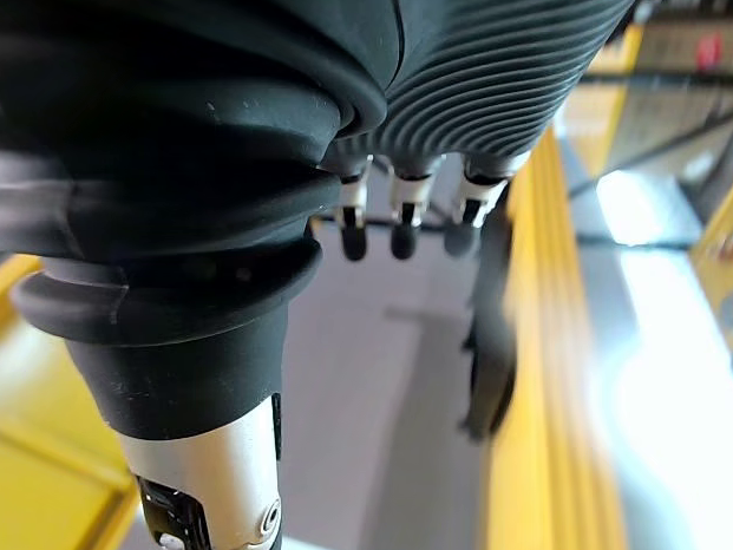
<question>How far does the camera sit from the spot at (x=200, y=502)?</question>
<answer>83 millimeters.</answer>
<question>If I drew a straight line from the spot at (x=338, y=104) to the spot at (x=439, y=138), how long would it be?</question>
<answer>48 millimeters.</answer>
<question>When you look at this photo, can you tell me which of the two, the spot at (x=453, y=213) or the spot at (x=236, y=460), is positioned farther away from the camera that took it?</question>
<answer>The spot at (x=453, y=213).</answer>
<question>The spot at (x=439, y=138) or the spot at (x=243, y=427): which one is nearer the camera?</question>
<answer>The spot at (x=243, y=427).</answer>
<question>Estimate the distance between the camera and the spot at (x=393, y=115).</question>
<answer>96 millimeters.</answer>
